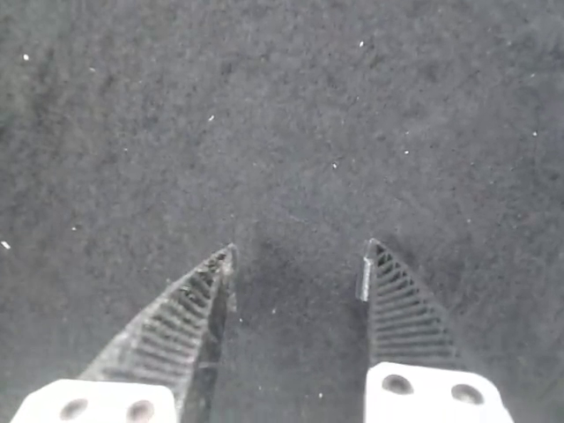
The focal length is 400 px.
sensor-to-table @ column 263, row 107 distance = 13.0 centimetres.
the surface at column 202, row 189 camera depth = 13.0 centimetres.
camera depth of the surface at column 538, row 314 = 13.6 centimetres.
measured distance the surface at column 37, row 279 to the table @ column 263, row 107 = 9.2 centimetres.
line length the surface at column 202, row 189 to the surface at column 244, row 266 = 2.9 centimetres.
